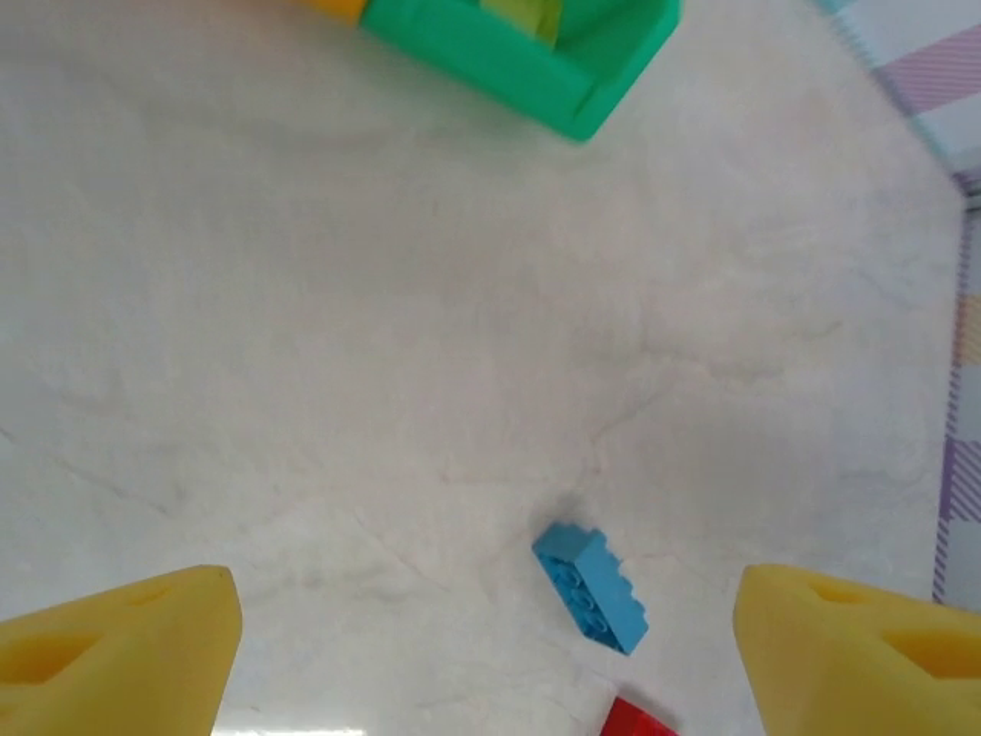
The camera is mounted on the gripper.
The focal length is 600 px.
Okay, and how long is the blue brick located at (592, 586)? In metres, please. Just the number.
0.07

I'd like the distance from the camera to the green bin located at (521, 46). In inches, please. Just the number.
10

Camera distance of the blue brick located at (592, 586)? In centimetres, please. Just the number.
28

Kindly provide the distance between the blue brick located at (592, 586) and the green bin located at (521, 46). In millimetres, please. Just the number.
240

